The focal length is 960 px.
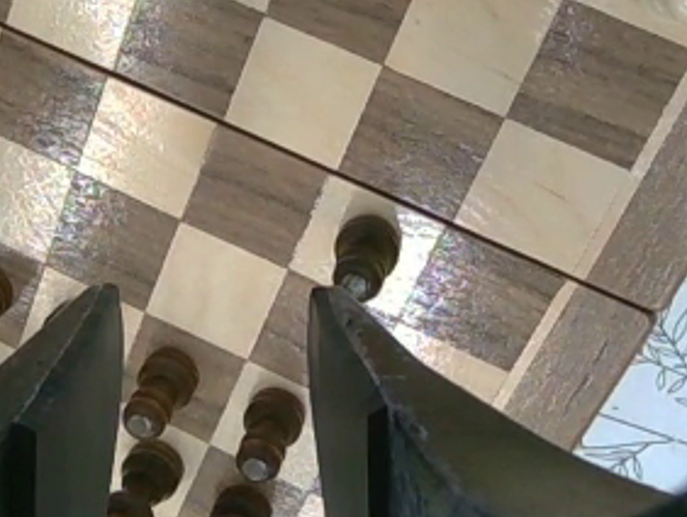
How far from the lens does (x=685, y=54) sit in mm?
218

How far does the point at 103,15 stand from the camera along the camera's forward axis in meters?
0.228

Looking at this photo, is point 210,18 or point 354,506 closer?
point 354,506

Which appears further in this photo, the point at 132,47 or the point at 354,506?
the point at 132,47

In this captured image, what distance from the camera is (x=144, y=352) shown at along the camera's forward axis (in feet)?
0.861

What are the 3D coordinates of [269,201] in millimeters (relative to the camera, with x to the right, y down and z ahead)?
(-19, -15, 241)

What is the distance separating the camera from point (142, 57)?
0.758 feet

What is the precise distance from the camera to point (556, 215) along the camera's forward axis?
234 mm

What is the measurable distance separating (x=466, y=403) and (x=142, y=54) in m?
0.158

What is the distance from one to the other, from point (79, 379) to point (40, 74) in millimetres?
149

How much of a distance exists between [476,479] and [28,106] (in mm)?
194

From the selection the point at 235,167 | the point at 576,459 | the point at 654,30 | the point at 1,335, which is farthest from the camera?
the point at 1,335

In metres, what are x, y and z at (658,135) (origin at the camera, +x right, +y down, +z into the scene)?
(0.070, -0.028, 0.224)

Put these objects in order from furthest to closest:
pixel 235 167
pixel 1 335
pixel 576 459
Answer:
pixel 1 335
pixel 235 167
pixel 576 459

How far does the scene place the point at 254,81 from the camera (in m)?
0.230

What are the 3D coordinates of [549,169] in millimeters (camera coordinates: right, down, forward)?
(47, -21, 230)

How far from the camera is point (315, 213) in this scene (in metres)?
0.241

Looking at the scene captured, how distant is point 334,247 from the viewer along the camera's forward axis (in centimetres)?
23.9

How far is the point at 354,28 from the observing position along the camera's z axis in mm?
223

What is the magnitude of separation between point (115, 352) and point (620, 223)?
13.5 cm

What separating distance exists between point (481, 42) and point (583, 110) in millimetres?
28

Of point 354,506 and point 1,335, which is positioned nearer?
point 354,506
